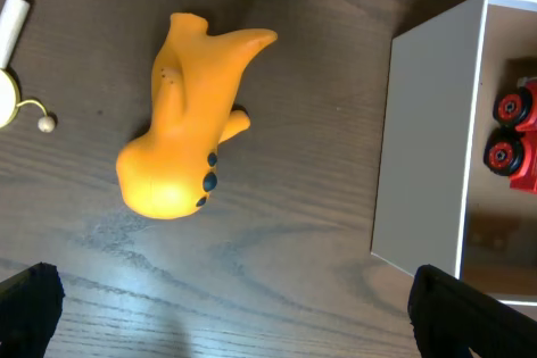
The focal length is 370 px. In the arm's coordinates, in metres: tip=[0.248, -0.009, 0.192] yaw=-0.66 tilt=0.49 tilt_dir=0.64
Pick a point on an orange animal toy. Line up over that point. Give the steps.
Orange animal toy: pixel (167, 159)
Going straight down, the gripper lands at: (196, 208)
Gap right in the picture ≈ -0.019 m
Gap up in the picture ≈ 0.032 m
Picture right, in the arm's axes = (cos(yaw), sin(yaw)) = (cos(-0.66), sin(-0.66)) = (0.790, -0.613)
Picture up, in the arm's axes = (-sin(yaw), cos(yaw)) = (0.613, 0.790)
Move = gap right × picture right + gap up × picture up = -0.019 × (0.790, -0.613) + 0.032 × (0.613, 0.790) = (0.005, 0.037) m
New position = tip + move = (0.248, -0.009) + (0.005, 0.037) = (0.253, 0.028) m
Length of the move = √(0.005² + 0.037²) = 0.037 m
Lined up to begin with (within 0.02 m)? 0.037 ≥ 0.02, so no
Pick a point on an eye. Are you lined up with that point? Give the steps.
Eye: pixel (211, 180)
Going straight down, the gripper lands at: (196, 208)
Gap right in the picture ≈ 0.009 m
Gap up in the picture ≈ 0.019 m
Picture right, in the arm's axes = (cos(yaw), sin(yaw)) = (cos(-0.66), sin(-0.66)) = (0.790, -0.613)
Picture up, in the arm's axes = (-sin(yaw), cos(yaw)) = (0.613, 0.790)
Move = gap right × picture right + gap up × picture up = 0.009 × (0.790, -0.613) + 0.019 × (0.613, 0.790) = (0.019, 0.009) m
New position = tip + move = (0.248, -0.009) + (0.019, 0.009) = (0.267, 0.000) m
Length of the move = √(0.019² + 0.009²) = 0.021 m
Lined up (within 0.02 m)? 0.021 ≥ 0.02, so no
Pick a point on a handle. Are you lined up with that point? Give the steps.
Handle: pixel (16, 7)
Going straight down, the gripper lands at: (196, 208)
Gap right in the picture ≈ -0.130 m
Gap up in the picture ≈ 0.141 m
Picture right, in the arm's axes = (cos(yaw), sin(yaw)) = (cos(-0.66), sin(-0.66)) = (0.790, -0.613)
Picture up, in the arm's axes = (-sin(yaw), cos(yaw)) = (0.613, 0.790)
Move = gap right × picture right + gap up × picture up = -0.130 × (0.790, -0.613) + 0.141 × (0.613, 0.790) = (-0.016, 0.191) m
New position = tip + move = (0.248, -0.009) + (-0.016, 0.191) = (0.232, 0.182) m
Length of the move = √((-0.016)² + 0.191²) = 0.192 m
Lined up (within 0.02 m)? 0.192 ≥ 0.02, so no
